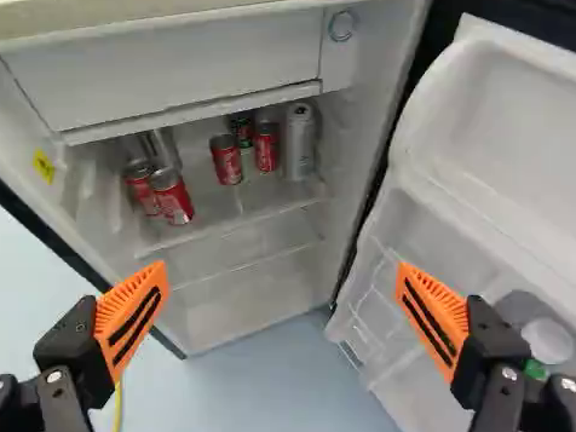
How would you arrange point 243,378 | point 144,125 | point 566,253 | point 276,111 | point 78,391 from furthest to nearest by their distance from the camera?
point 243,378 → point 276,111 → point 144,125 → point 566,253 → point 78,391

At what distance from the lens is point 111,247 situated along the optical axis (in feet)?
1.395

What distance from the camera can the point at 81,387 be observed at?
104mm

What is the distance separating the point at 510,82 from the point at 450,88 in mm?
44

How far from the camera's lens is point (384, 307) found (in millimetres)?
474

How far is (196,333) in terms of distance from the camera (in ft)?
2.564

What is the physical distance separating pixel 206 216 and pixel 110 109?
29.4cm

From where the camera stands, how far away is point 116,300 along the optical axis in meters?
0.137

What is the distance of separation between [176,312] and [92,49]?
0.600 meters

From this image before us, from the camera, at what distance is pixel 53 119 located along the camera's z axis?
11.82 inches

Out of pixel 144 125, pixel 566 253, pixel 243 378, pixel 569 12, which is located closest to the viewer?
pixel 569 12

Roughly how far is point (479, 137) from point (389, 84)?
0.392 feet

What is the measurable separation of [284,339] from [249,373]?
0.119 m

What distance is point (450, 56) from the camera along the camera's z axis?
0.250m

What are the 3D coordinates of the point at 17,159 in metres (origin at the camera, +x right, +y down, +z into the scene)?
(-0.256, -0.054, 0.262)

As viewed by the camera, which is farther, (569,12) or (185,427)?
(185,427)

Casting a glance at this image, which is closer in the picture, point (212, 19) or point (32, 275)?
point (212, 19)

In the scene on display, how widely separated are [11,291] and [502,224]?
3.999 ft

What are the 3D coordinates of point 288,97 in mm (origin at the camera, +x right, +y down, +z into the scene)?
(1, -167, 403)

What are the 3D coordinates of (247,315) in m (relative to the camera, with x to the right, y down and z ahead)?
(-0.115, 0.281, 0.822)

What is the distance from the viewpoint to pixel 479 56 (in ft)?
0.804

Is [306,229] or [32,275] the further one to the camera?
[32,275]

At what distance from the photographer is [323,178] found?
2.028 feet
